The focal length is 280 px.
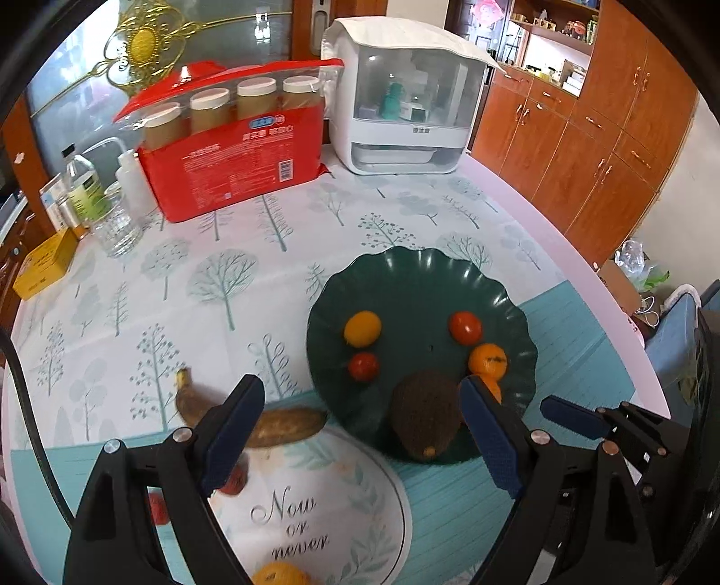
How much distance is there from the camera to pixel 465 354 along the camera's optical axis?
0.884ft

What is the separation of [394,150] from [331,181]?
0.417ft

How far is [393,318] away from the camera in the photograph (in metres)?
0.29

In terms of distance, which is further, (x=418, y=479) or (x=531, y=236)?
(x=531, y=236)

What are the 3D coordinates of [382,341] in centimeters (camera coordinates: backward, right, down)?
(-27.2, 2.3, 3.6)

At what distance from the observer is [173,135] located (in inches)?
9.73

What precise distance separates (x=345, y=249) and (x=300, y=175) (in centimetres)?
17.9

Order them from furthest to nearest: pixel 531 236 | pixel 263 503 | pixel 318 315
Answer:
pixel 531 236 > pixel 318 315 > pixel 263 503

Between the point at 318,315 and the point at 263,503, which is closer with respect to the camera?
the point at 263,503

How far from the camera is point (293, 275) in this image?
1.052 feet

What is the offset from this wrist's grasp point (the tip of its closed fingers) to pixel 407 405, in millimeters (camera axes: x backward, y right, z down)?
(-59, 36, 38)

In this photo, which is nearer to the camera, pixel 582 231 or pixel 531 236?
pixel 531 236

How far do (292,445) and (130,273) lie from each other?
0.33 m

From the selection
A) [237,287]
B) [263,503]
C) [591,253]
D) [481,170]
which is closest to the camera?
[263,503]

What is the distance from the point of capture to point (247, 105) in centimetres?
27.8

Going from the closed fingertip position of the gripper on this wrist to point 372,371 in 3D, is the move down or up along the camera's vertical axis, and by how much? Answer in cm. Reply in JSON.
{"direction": "down", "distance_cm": 2.4}

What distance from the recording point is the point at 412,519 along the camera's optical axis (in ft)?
0.60

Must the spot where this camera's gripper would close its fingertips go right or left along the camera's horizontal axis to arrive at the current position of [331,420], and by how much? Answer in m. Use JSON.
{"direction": "left", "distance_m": 0.023}

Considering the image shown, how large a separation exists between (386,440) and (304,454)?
7.2 cm

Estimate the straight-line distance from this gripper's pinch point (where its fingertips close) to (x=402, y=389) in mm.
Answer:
80

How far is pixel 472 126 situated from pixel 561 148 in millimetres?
1455

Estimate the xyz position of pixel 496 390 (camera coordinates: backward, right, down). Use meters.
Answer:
(-0.216, 0.122, 0.076)

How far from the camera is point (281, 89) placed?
288 mm

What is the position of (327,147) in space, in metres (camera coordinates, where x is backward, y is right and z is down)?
(-0.531, -0.068, -0.342)

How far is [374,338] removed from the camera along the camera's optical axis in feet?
0.85

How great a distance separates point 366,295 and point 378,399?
0.11 metres

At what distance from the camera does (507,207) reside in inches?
18.20
